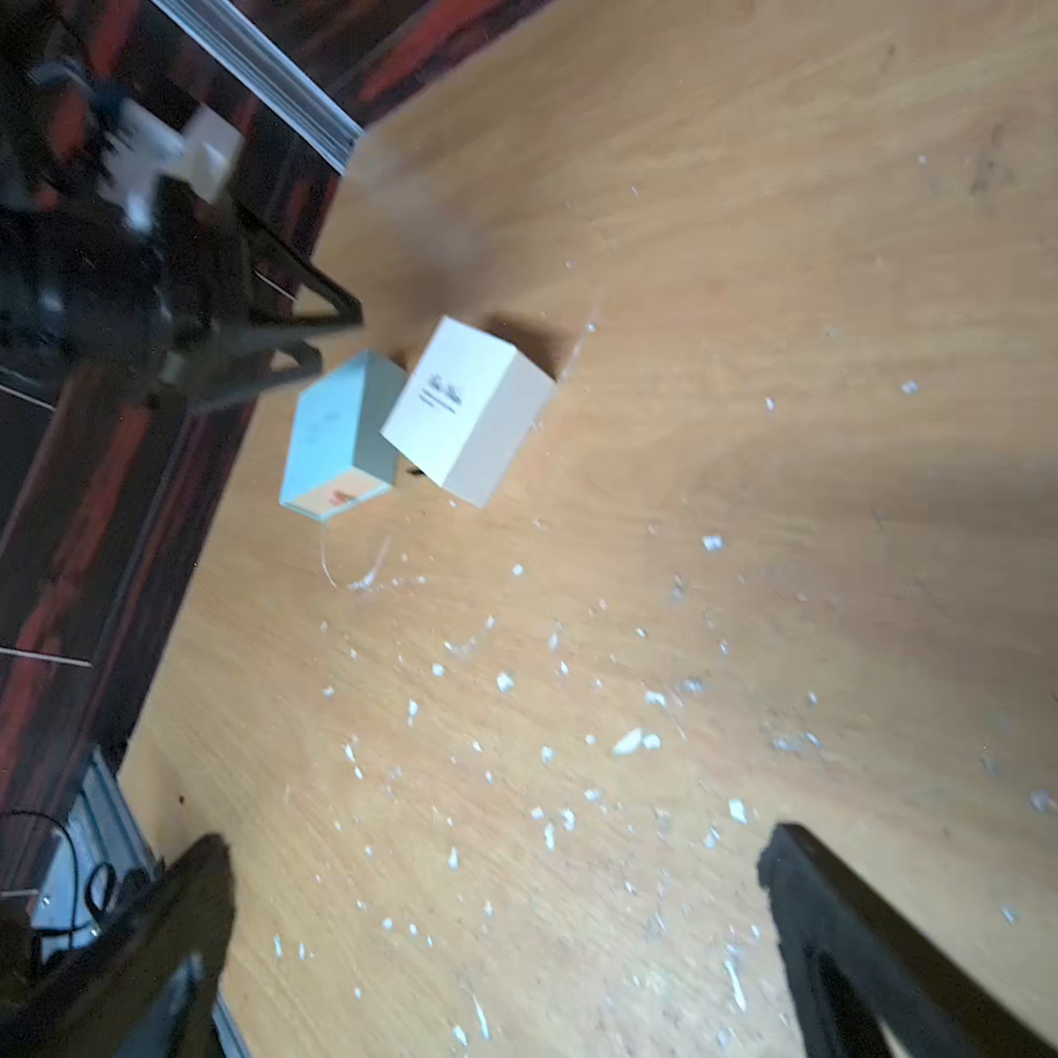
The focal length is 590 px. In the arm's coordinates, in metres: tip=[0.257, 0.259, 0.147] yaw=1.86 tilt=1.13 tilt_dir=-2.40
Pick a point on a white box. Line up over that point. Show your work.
White box: at (473, 398)
Going straight down, the gripper lands at: (782, 867)
Gap right in the picture ≈ -0.100 m
Gap up in the picture ≈ 0.204 m
Picture right, in the arm's axes = (cos(yaw), sin(yaw)) = (cos(1.86), sin(1.86)) = (-0.285, 0.958)
Picture up, in the arm's axes = (-sin(yaw), cos(yaw)) = (-0.958, -0.285)
Move = gap right * picture right + gap up * picture up = -0.100 * (-0.285, 0.958) + 0.204 * (-0.958, -0.285) = (-0.167, -0.154) m
Goal = tip + move = (0.257, 0.259) + (-0.167, -0.154) = (0.090, 0.105) m
Distance to move = sqrt((-0.167)^2 + (-0.154)^2) = 0.227 m
Lined up before the move (within 0.02 m)? 0.227 >= 0.02, so no
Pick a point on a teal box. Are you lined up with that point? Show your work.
Teal box: at (344, 460)
Going straight down, the gripper lands at: (782, 867)
Gap right in the picture ≈ -0.222 m
Gap up in the picture ≈ 0.222 m
Picture right, in the arm's axes = (cos(yaw), sin(yaw)) = (cos(1.86), sin(1.86)) = (-0.285, 0.958)
Picture up, in the arm's axes = (-sin(yaw), cos(yaw)) = (-0.958, -0.285)
Move = gap right * picture right + gap up * picture up = -0.222 * (-0.285, 0.958) + 0.222 * (-0.958, -0.285) = (-0.149, -0.276) m
Goal = tip + move = (0.257, 0.259) + (-0.149, -0.276) = (0.108, -0.017) m
Distance to move = sqrt((-0.149)^2 + (-0.276)^2) = 0.314 m
Lined up (within 0.02 m)? 0.314 >= 0.02, so no
